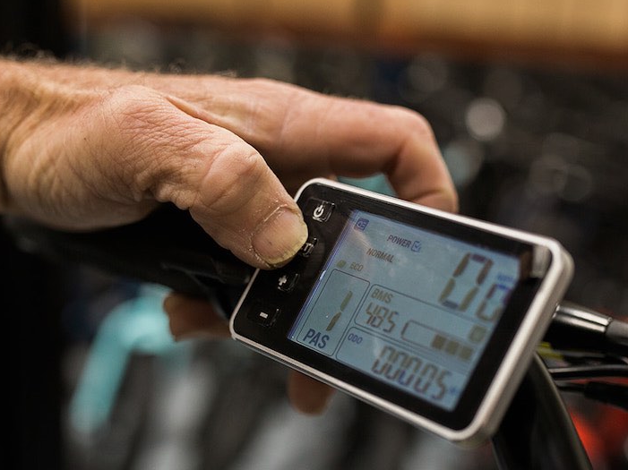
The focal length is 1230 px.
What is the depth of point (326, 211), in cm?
37.8
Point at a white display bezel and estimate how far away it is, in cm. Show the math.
Pixel: (510, 360)
Edges: (232, 330), (548, 324)
Span in pixels = sqrt((548 - 232)^2 + (330 - 324)^2) = 316 px
Real span: about 8.2 cm
Depth = focal length * real span / span in pixels = 1230 * 8.2 / 316 = 31.9 cm
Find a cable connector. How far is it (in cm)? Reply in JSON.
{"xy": [599, 334], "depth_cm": 35.3}
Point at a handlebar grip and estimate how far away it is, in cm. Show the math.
Pixel: (149, 254)
Edges: (6, 225), (250, 274)
Span in pixels = sqrt((250 - 6)^2 + (274 - 225)^2) = 249 px
Real span: about 8.0 cm
Depth = focal length * real span / span in pixels = 1230 * 8.0 / 249 = 39.5 cm
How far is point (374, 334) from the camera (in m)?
0.350
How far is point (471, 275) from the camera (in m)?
0.335
